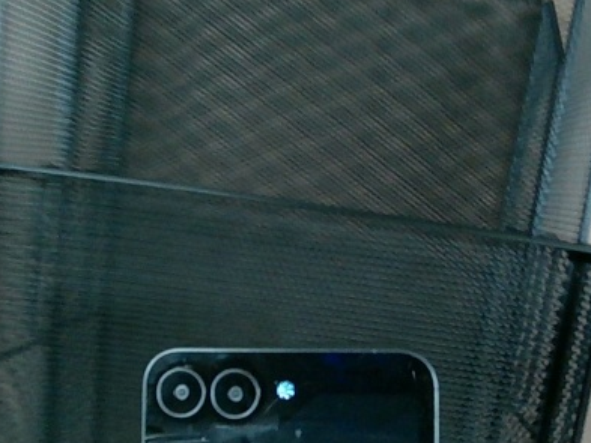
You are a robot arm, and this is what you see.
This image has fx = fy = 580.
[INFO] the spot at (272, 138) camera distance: 357 mm
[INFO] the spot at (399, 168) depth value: 352 mm
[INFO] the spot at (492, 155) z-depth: 347 mm
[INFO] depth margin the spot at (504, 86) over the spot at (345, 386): 203 mm
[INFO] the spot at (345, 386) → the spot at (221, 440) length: 33 mm
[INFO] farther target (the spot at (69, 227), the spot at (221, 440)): the spot at (69, 227)
